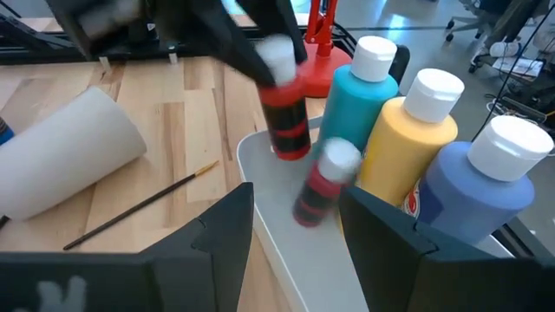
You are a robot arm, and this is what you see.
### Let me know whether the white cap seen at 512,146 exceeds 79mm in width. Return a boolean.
False

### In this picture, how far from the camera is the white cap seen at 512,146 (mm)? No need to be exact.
130

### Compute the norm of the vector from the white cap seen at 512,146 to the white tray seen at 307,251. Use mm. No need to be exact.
179

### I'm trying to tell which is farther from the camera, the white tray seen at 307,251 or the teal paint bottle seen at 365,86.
white tray

